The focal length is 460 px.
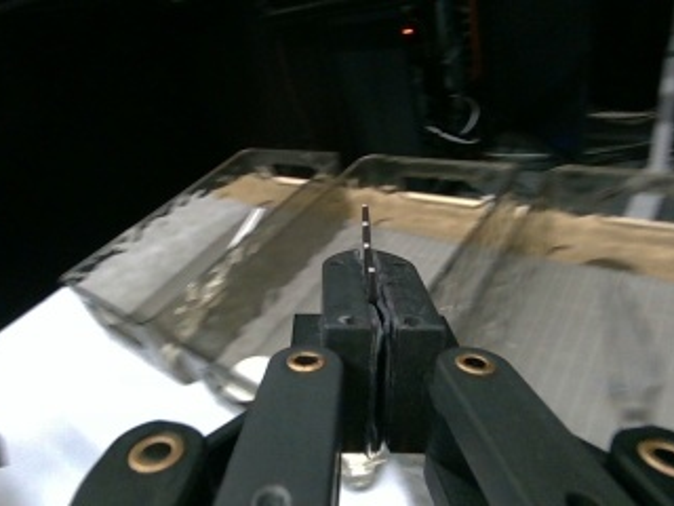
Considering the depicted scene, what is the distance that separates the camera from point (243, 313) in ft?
1.308

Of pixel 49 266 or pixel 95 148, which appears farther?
pixel 95 148

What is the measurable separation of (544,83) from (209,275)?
1.496 meters

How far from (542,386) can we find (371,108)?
4.374 feet

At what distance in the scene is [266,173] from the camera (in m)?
0.577

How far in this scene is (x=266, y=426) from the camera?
0.058 metres

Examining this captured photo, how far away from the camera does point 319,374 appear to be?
0.230ft

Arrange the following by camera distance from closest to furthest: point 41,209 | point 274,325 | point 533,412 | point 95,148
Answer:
point 533,412, point 274,325, point 41,209, point 95,148

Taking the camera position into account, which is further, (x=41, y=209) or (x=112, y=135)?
(x=112, y=135)

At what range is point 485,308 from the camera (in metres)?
0.289

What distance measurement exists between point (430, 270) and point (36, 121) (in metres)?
0.729

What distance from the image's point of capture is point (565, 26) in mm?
1339

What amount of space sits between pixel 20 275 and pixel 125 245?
0.424 m

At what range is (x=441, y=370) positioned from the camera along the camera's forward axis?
72 millimetres

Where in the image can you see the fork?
(367, 235)

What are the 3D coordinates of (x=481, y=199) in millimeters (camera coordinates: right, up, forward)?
(126, 47, 408)

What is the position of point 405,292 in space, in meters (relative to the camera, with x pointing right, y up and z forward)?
(0.014, -0.008, 0.093)

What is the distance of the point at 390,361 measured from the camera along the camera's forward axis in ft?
0.265
